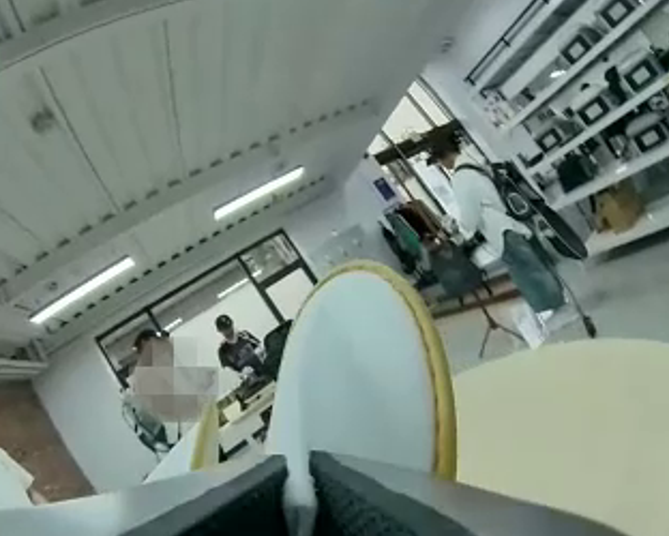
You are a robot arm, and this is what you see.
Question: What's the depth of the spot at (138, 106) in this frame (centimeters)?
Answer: 191.1cm.

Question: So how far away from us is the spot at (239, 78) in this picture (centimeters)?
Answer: 236.2cm.

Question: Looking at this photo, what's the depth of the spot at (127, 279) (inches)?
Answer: 159.7in.

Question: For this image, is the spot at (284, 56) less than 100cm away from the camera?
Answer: Nope.

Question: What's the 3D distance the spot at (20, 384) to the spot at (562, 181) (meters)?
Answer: 6.777m.

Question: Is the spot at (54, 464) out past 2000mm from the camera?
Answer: Yep.

